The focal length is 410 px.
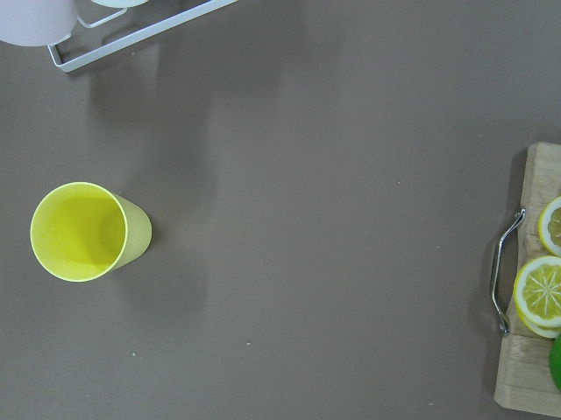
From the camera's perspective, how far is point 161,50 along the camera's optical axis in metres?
0.40

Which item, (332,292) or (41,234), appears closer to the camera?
(41,234)

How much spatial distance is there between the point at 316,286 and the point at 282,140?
141 millimetres

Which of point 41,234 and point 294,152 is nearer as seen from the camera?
point 41,234

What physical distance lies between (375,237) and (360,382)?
0.435 ft

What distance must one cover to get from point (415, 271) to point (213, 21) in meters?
0.31

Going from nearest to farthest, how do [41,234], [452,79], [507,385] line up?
[41,234] < [507,385] < [452,79]

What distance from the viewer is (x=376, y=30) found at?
1.284ft

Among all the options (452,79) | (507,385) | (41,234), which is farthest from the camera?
(452,79)

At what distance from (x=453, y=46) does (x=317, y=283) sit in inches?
10.22

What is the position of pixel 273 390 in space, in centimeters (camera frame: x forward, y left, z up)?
(37.2, 0.7, -16.3)

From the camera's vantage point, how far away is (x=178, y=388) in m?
0.38

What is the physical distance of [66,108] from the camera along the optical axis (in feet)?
1.30

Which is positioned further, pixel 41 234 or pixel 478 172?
pixel 478 172

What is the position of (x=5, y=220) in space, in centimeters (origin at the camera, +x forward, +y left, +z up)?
(39.3, 26.6, -0.7)

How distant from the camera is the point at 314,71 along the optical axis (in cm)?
39.1

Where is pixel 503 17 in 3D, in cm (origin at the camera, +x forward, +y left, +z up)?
(38.7, -21.3, 18.6)

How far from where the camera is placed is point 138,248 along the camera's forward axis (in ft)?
1.15

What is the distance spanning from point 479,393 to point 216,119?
350mm

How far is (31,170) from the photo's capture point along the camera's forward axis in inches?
15.55

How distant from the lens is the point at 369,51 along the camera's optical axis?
0.39 m

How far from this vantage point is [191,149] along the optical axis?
390 millimetres

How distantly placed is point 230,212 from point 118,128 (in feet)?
0.45
